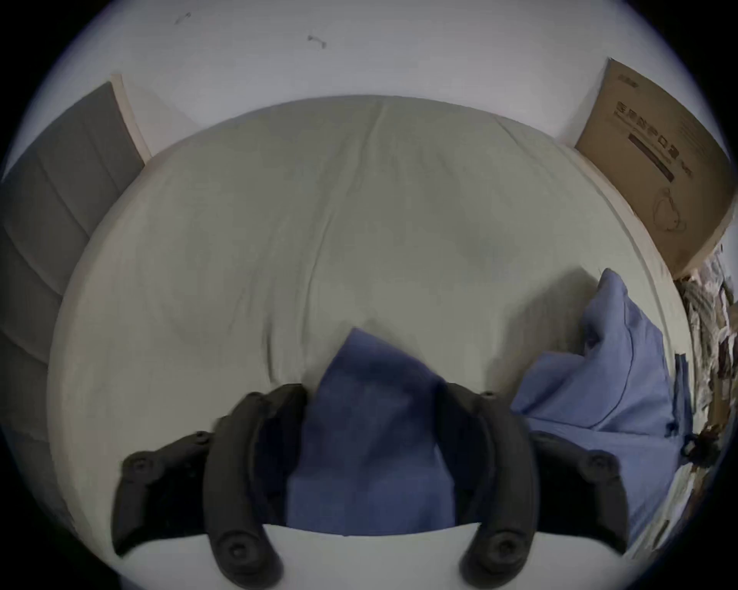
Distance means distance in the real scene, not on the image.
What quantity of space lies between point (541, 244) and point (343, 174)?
187 mm

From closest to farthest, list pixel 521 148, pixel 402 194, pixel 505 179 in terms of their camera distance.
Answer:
pixel 402 194 → pixel 505 179 → pixel 521 148

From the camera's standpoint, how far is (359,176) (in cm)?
17.7

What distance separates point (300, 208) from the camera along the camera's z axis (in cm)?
15.6

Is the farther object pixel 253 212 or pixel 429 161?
pixel 429 161

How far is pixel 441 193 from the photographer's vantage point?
16.8 cm

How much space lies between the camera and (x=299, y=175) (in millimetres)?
180

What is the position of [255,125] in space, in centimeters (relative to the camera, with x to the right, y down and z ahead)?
(-21.5, -32.2, 29.1)

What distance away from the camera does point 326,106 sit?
1.055 ft

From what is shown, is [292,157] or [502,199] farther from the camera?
[292,157]

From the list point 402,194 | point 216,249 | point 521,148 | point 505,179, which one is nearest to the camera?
point 216,249

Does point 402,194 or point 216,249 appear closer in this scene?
point 216,249

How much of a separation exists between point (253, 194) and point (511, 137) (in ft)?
1.51

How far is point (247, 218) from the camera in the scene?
0.15 metres

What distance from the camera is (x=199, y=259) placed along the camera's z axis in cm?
13.5

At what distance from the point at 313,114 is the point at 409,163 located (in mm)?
259

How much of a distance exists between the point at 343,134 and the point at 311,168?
3.91 inches

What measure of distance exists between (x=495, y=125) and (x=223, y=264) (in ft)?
1.79

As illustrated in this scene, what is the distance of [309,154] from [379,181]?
0.10 m

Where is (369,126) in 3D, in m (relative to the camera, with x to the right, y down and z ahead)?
(0.000, -0.242, 0.250)

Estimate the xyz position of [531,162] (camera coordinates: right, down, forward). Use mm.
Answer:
(255, -211, 237)

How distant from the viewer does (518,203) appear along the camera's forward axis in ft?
0.56

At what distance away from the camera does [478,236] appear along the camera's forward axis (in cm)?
14.8
